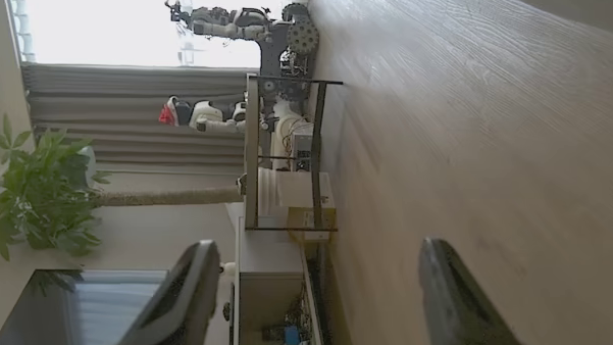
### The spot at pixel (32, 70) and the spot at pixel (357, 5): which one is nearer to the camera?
The spot at pixel (357, 5)

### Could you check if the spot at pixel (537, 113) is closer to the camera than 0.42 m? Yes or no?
No

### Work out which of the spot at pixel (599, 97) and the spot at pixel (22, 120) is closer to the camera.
The spot at pixel (599, 97)

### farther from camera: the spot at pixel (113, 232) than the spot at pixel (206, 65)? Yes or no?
No

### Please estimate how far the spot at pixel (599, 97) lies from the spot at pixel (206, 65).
3.64 m

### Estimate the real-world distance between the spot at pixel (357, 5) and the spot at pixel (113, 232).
2.23 m

